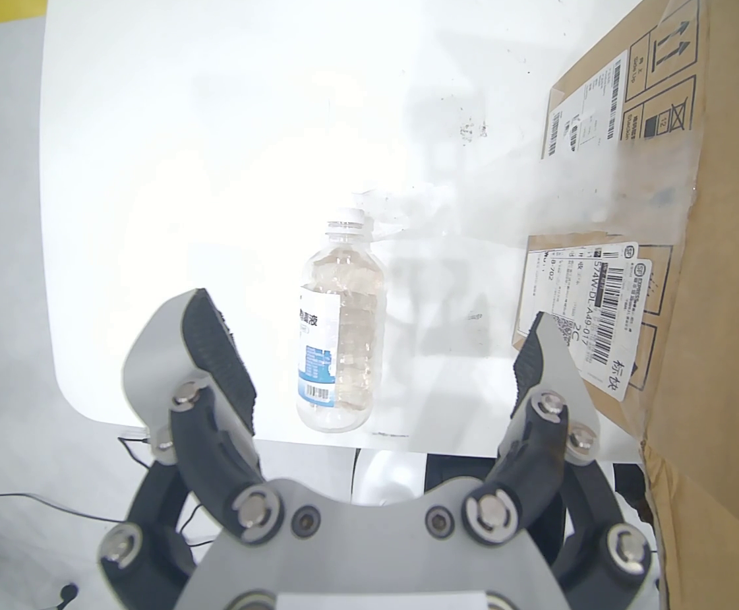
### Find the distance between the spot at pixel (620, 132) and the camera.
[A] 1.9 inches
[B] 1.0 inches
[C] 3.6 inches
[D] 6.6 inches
D

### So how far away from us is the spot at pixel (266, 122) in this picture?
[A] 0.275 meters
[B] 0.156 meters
A

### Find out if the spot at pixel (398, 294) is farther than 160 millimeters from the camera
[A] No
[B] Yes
B

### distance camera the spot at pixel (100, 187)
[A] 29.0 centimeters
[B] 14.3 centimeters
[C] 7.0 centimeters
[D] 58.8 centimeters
A

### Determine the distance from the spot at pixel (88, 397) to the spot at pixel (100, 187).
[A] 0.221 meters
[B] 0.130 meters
A

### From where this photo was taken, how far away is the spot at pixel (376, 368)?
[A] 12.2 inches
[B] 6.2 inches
A

